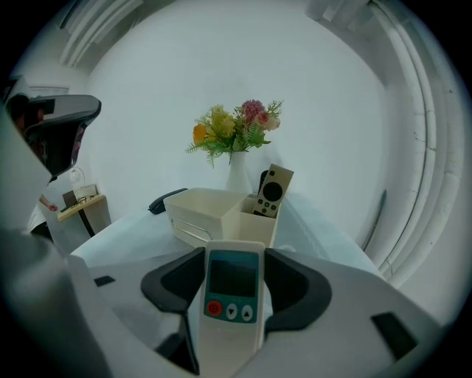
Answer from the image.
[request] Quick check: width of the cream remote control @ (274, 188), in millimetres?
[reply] 41 mm
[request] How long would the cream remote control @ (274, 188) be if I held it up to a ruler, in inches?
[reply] 3.6 in
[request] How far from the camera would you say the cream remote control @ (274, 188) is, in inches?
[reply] 7.3 in
